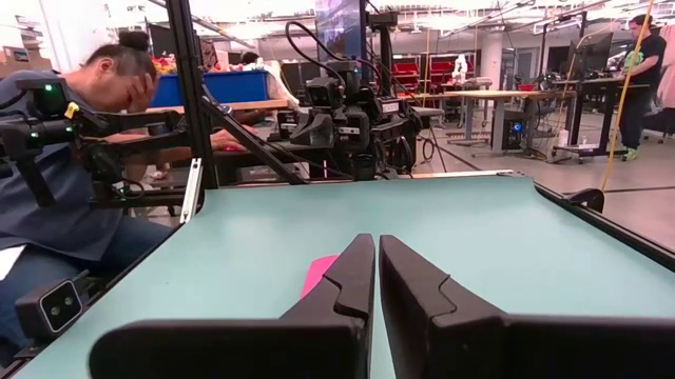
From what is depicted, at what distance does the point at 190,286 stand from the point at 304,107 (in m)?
0.367

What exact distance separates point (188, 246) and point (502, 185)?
65.3 cm

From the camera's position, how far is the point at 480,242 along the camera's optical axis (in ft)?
1.735

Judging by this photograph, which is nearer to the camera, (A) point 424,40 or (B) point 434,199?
(B) point 434,199

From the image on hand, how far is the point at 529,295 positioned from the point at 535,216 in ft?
0.830

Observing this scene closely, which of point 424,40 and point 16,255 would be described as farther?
point 424,40

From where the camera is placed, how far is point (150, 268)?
48.6 centimetres

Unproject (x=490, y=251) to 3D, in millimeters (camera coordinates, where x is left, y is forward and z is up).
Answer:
(-225, 505, -89)

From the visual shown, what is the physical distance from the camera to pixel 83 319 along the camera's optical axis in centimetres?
38.3

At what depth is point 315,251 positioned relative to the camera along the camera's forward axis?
1.704ft

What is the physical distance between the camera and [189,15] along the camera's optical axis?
661mm

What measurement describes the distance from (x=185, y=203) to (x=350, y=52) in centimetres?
68.3

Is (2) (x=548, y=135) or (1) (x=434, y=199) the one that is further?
(2) (x=548, y=135)

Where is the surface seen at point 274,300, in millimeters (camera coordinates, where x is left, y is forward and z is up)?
(78, 412, -133)

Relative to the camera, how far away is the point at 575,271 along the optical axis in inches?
17.67

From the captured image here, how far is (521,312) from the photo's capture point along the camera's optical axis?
37.9cm

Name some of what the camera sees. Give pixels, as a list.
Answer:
- person [73, 158]

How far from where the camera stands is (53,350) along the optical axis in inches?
13.32
